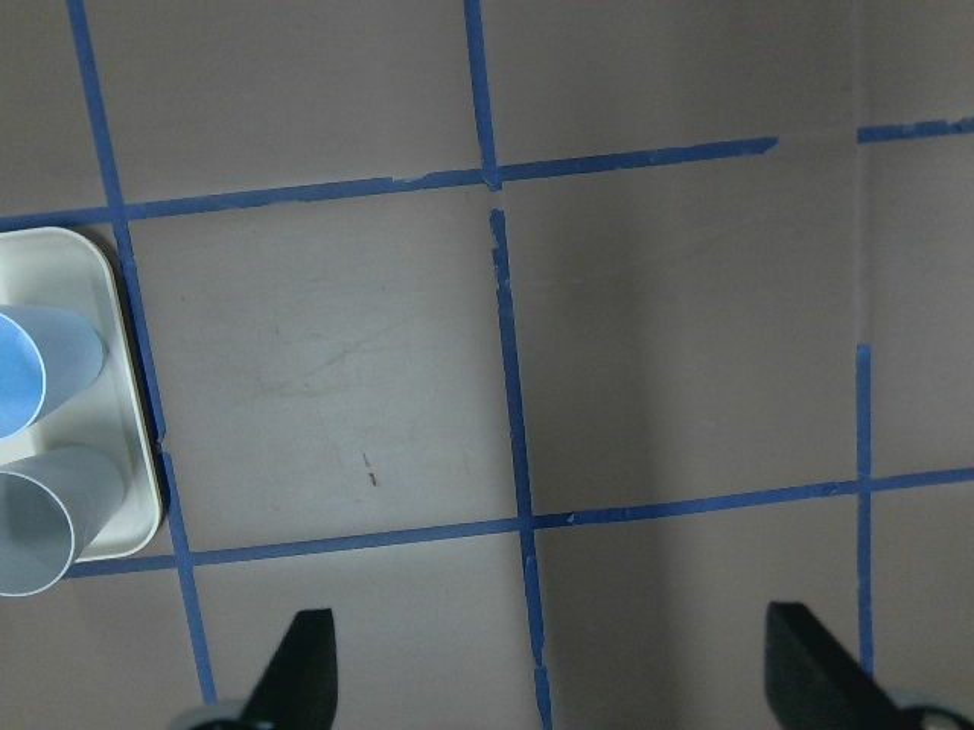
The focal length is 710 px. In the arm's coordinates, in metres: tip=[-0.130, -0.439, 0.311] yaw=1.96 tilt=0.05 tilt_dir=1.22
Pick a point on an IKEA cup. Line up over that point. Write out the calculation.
IKEA cup: at (52, 353)
Spot straight below the gripper: (496, 384)
Gap right in the image: about -0.250 m
Gap up in the image: about 0.034 m
Image right, in the arm's axes = (cos(yaw), sin(yaw)) = (cos(1.96), sin(1.96)) = (-0.379, 0.925)
Image up, in the arm's axes = (-sin(yaw), cos(yaw)) = (-0.925, -0.379)
Move = gap right * image right + gap up * image up = -0.250 * (-0.379, 0.925) + 0.034 * (-0.925, -0.379) = (0.063, -0.244) m
New position = tip + move = (-0.130, -0.439) + (0.063, -0.244) = (-0.067, -0.683) m
Distance to move = sqrt(0.063^2 + (-0.244)^2) = 0.252 m
Lined up before the move (within 0.02 m)? 0.252 >= 0.02, so no
